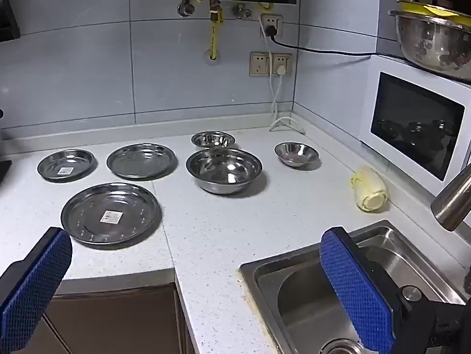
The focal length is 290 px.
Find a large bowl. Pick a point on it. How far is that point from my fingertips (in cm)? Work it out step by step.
Where the fingertips would meet: pixel (196, 224), depth ≈ 12.9 cm
Large bowl: pixel (224, 170), depth ≈ 74.1 cm
Ahead = object depth − fingertip depth = 74.1 − 12.9 = 61.2 cm
Right of the fingertips ≈ 7.5 cm
Down from the fingertips ≈ 3.1 cm
Distance = √(ahead² + right² + down²) = √(61.2² + 7.5² + 3.1²) = 61.7 cm
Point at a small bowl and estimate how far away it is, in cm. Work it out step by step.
Pixel: (213, 139)
Opposite edges: (191, 139), (234, 139)
Size in pixels = 234 − 191 = 43 px
Real size ≈ 13.1 cm
Distance from the camera = focal length × real size ÷ size in pixels = 290 × 13.1 ÷ 43 = 88.3 cm
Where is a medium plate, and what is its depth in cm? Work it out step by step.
Pixel: (142, 162)
Opposite edges: (106, 164), (177, 160)
Size in pixels = √((177 − 106)² + (164 − 160)²) = 71 px
Real size ≈ 19.6 cm
Distance from the camera = focal length × real size ÷ size in pixels = 290 × 19.6 ÷ 71 = 80.1 cm
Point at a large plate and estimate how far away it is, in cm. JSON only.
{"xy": [112, 214], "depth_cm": 59.6}
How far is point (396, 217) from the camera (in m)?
0.56
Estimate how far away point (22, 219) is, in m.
0.56
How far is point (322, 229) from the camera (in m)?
0.55
